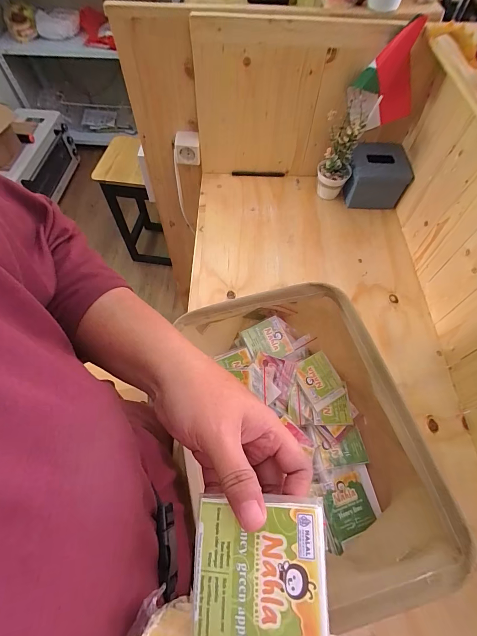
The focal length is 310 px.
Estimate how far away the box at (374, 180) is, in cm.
74.5
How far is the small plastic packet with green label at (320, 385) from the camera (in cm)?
49.7
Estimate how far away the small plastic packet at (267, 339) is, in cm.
50.4
